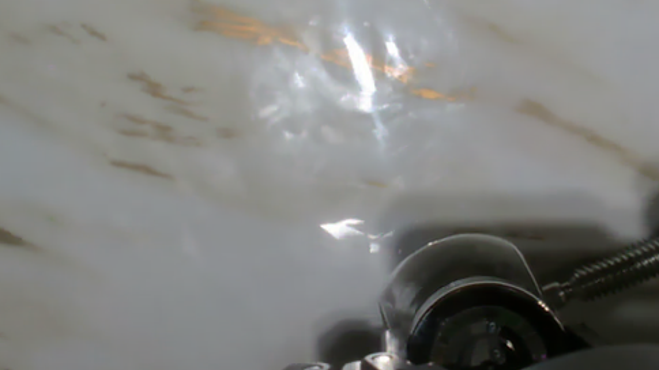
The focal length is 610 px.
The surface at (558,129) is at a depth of 0.267 m.
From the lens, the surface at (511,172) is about 0.271 m away.
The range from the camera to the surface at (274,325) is 0.284 m.
